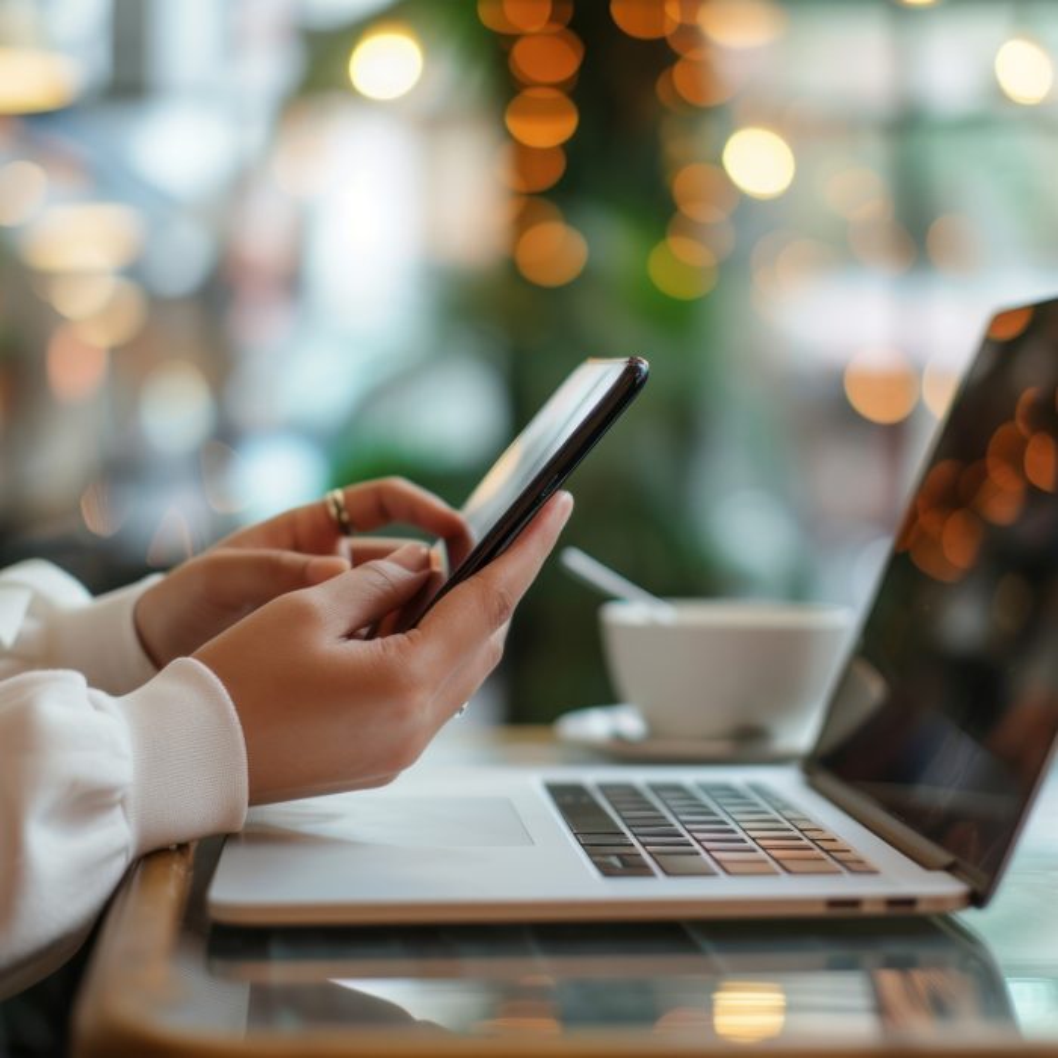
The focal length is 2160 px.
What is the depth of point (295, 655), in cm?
67.1
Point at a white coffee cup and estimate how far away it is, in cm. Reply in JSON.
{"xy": [724, 665], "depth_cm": 94.9}
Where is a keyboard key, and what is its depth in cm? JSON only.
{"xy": [683, 865], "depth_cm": 64.2}
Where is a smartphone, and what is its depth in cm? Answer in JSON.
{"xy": [537, 466], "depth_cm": 73.1}
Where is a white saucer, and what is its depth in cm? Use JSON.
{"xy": [643, 747], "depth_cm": 93.6}
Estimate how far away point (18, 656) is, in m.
0.871
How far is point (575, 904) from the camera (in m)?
0.603
